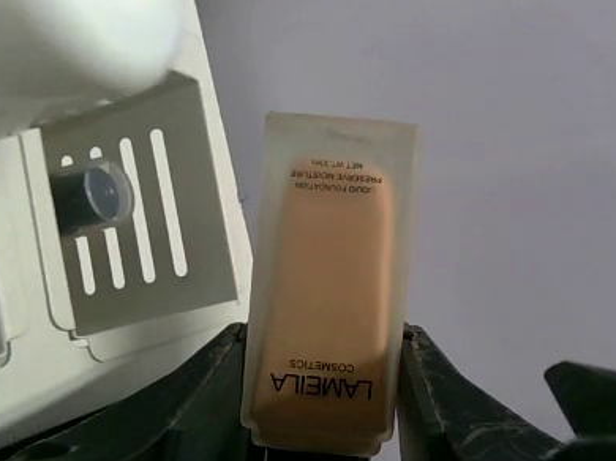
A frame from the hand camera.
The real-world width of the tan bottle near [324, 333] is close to 3 cm.
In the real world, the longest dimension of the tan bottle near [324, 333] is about 7 cm.
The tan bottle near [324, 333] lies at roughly 12 cm from the camera.
